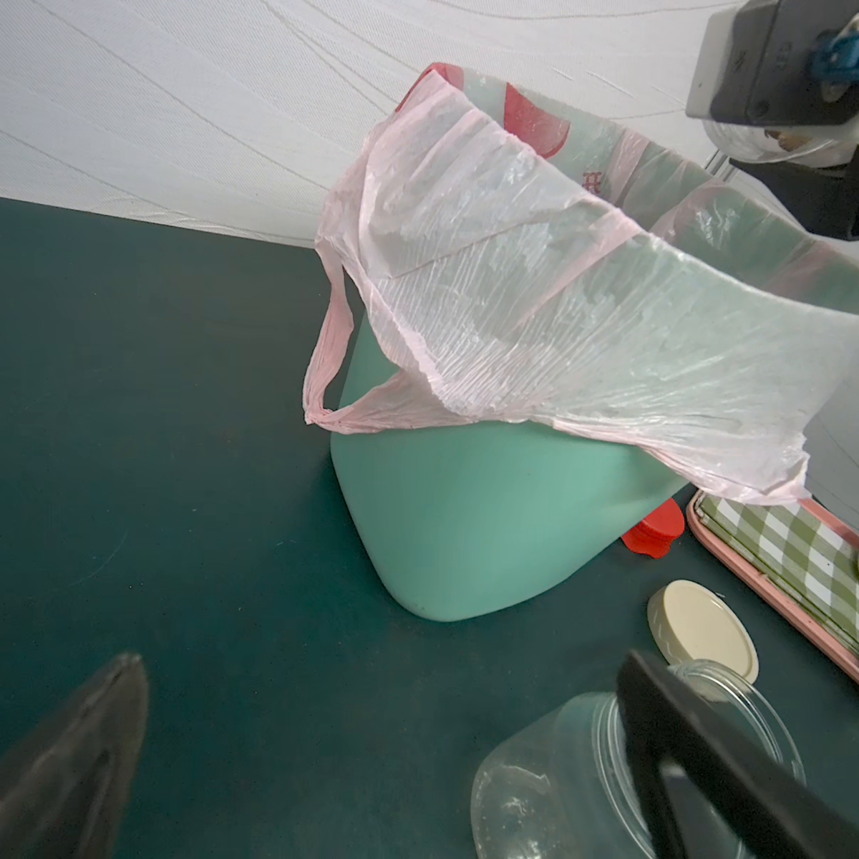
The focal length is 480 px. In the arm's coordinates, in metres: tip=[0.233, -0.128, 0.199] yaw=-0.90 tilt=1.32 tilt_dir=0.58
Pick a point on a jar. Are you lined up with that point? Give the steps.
Jar: pixel (576, 753)
Going straight down, the gripper lands at: (243, 854)
Offset right in the picture ≈ 0.118 m
Offset up in the picture ≈ 0.023 m
Picture right, in the arm's axes = (cos(yaw), sin(yaw)) = (cos(-0.90), sin(-0.90)) = (0.622, -0.783)
Picture up, in the arm's axes = (-sin(yaw), cos(yaw)) = (0.783, 0.622)
Move = offset right × picture right + offset up × picture up = 0.118 × (0.622, -0.783) + 0.023 × (0.783, 0.622) = (0.091, -0.078) m
Target = tip + move = (0.233, -0.128) + (0.091, -0.078) = (0.324, -0.206) m
Length of the move = √(0.091² + (-0.078)²) = 0.120 m
Lined up (within 0.02 m)? 0.120 ≥ 0.02, so no
